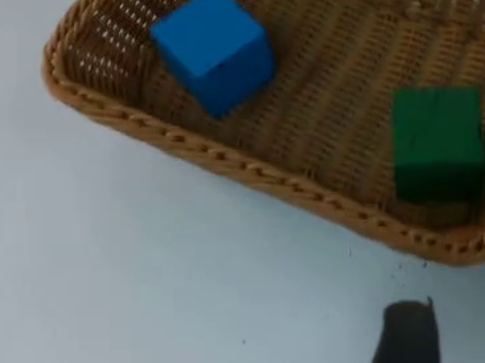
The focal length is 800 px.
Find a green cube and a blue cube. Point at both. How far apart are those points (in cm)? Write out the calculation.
Green cube: pixel (438, 136), depth ≈ 42.9 cm
Blue cube: pixel (214, 48), depth ≈ 46.6 cm
Gap across the image ≈ 13.6 cm
Depth gap = 46.6 - 42.9 = 3.7 cm
Distance = √(gap across the image² + depth gap²) = √(13.6² + 3.7²) = 14.1 cm
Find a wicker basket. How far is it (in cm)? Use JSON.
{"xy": [373, 1], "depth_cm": 53.3}
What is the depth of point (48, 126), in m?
0.522
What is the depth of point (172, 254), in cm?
47.8
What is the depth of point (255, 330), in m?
0.454
